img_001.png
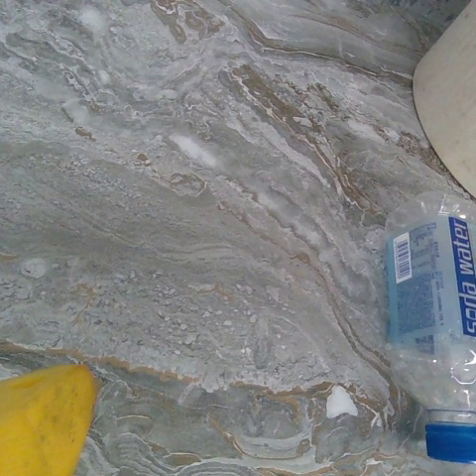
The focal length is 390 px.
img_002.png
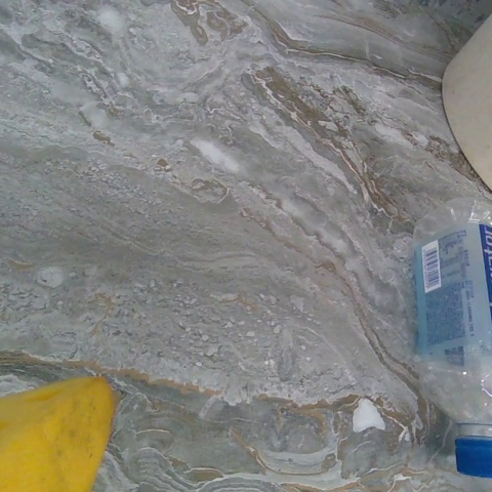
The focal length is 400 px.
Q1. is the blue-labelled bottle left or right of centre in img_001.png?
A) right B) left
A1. A

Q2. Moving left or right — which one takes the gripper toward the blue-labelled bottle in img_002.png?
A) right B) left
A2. A

